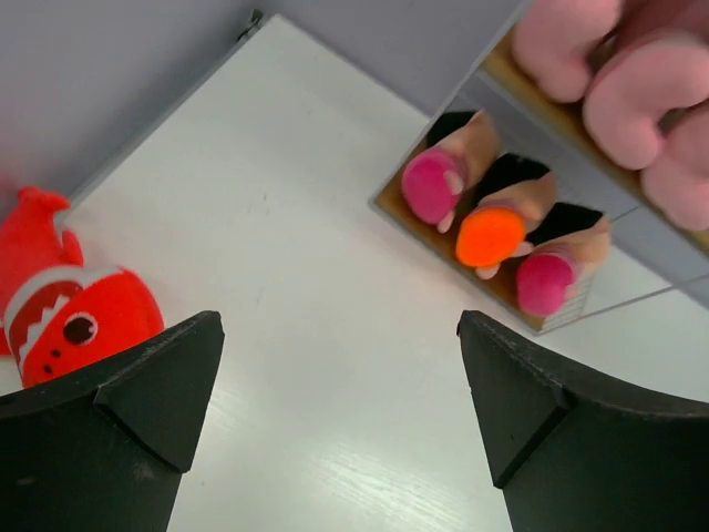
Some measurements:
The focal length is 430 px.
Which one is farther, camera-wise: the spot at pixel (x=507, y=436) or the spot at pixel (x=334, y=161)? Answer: spot at pixel (x=334, y=161)
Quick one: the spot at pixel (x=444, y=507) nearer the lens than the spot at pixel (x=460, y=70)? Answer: Yep
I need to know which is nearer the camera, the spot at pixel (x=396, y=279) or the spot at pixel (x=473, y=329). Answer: spot at pixel (x=473, y=329)
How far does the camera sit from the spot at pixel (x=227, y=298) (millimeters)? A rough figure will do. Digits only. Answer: 466
